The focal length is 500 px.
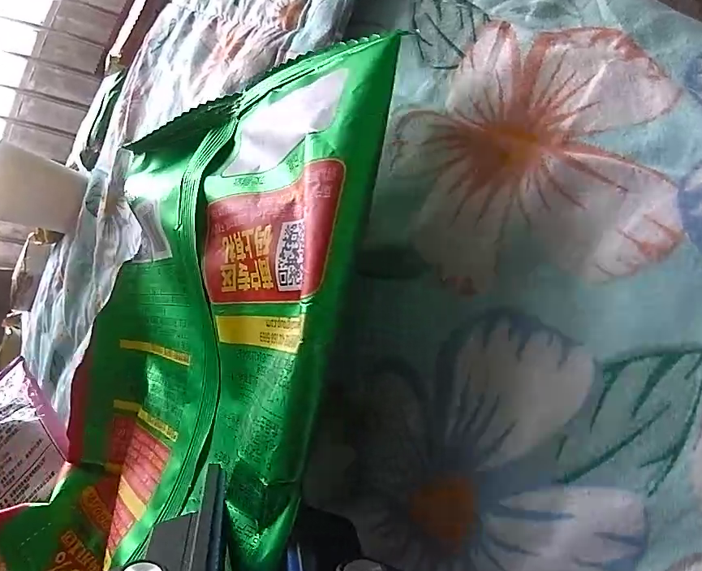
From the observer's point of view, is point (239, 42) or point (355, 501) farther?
point (239, 42)

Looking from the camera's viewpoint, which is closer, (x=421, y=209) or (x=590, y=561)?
(x=590, y=561)

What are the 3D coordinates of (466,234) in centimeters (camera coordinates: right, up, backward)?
(2.6, 1.2, -11.0)

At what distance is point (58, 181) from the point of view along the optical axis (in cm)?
34.5

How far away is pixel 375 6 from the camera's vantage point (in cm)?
15.0

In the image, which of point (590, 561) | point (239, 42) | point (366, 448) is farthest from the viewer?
point (239, 42)

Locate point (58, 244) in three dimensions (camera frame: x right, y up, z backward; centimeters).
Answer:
(-26.8, 4.6, -41.1)

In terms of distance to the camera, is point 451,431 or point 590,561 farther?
point 451,431

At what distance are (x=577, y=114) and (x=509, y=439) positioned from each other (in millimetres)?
69

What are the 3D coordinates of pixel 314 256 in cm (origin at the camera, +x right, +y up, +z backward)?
(-0.7, 0.6, -10.3)

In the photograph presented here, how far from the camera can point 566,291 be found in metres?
0.09

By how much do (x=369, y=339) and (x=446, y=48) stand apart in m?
0.08

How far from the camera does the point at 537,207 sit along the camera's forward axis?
9.9 cm

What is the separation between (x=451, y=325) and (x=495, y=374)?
15mm

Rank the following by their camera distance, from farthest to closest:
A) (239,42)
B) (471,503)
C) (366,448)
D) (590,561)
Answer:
(239,42)
(366,448)
(471,503)
(590,561)

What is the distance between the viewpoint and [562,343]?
89 millimetres

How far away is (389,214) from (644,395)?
7.4cm

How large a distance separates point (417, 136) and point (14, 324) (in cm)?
54.3

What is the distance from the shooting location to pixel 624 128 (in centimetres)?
8.8

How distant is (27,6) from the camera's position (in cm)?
156.0

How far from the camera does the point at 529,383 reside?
0.09 metres

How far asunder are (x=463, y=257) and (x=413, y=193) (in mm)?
23

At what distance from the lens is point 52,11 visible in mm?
1637
